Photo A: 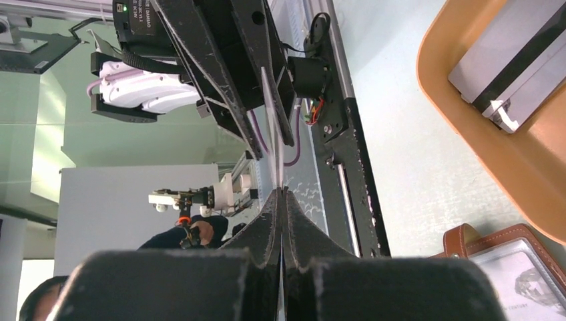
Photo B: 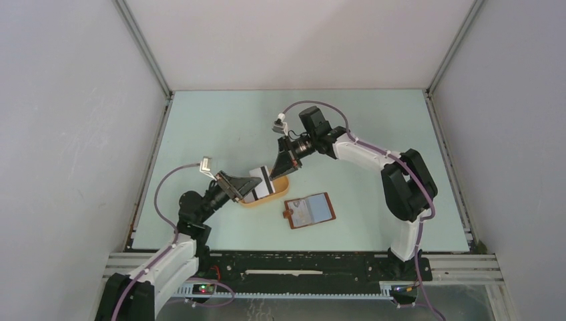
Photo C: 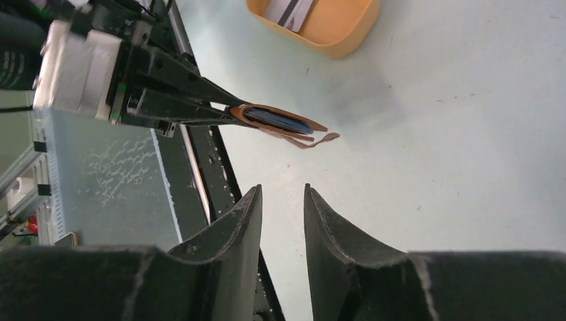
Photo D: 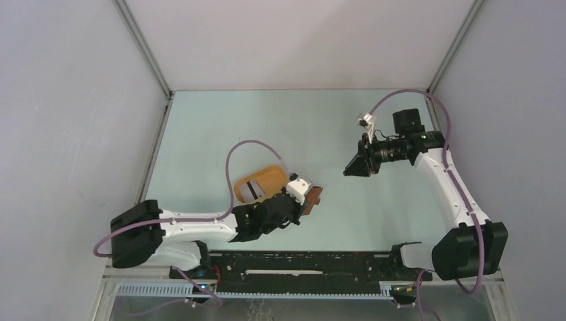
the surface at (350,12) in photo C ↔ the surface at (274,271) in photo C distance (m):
0.354
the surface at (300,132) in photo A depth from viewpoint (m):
0.564
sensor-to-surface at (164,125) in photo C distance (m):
0.289
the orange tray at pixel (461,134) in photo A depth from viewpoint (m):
0.208
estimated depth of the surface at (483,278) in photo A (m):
0.031
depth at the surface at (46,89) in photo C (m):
0.154
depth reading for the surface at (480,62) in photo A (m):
0.224
